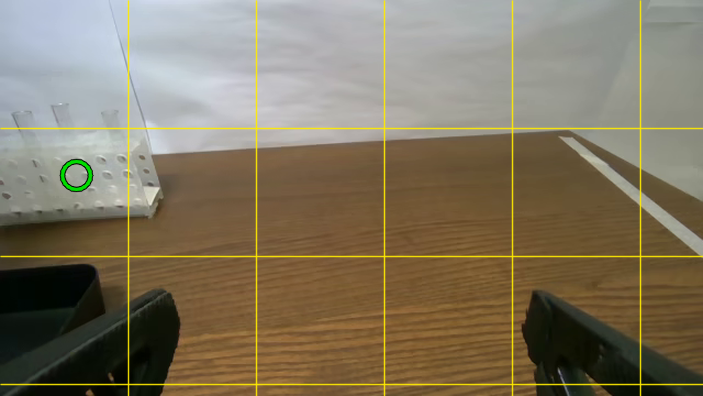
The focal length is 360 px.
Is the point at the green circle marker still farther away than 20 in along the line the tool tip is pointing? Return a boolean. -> false
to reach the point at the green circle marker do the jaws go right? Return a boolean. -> false
